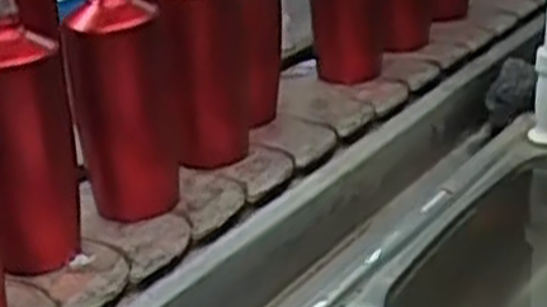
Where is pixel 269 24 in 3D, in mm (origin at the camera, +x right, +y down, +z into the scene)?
(-4, -133, 1043)

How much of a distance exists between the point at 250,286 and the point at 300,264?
5.9cm

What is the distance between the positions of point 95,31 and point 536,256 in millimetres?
534

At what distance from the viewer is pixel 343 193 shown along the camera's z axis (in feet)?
2.831

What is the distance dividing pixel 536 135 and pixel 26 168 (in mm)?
514

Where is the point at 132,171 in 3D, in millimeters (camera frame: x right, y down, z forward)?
(-121, 16, 859)

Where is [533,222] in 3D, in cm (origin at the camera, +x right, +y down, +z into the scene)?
(26.4, 7.1, 103.5)

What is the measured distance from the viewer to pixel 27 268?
772 millimetres

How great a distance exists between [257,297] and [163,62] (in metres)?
0.248

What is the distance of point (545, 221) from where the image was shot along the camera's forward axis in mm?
1034

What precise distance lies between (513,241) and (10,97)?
1.856 ft

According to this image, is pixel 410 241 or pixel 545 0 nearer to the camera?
pixel 410 241

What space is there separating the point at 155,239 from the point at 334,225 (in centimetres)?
16.1

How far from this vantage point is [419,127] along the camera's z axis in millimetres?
1050

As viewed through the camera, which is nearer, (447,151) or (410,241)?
(410,241)

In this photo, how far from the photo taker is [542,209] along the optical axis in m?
1.019

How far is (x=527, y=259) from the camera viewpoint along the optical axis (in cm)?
109.7

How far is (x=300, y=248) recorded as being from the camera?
2.690ft

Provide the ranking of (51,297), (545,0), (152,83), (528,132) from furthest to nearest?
(545,0) → (528,132) → (152,83) → (51,297)

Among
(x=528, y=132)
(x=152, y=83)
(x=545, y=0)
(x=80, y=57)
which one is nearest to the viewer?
(x=80, y=57)

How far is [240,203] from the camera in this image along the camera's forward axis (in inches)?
33.43

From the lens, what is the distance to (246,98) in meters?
1.000

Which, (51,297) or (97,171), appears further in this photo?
(97,171)
